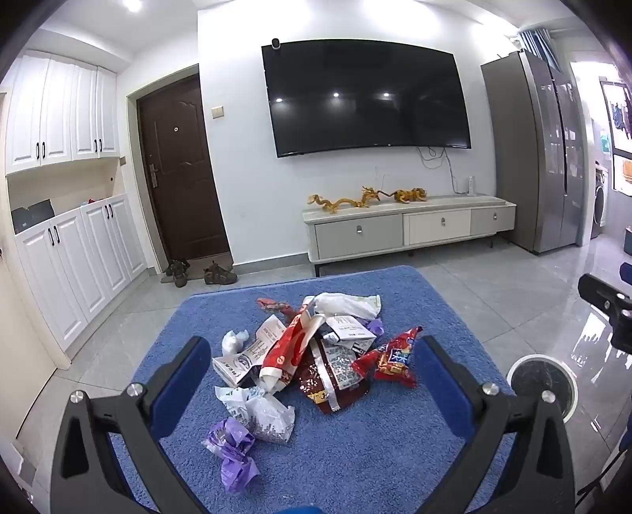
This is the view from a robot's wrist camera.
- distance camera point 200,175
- ~2.11 meters.
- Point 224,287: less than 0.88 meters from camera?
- Nope.
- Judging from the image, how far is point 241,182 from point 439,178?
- ~1.53 meters.
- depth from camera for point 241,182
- ~1.61 meters.
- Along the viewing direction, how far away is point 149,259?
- ~2.19 meters.
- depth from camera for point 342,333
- ~0.32 meters.
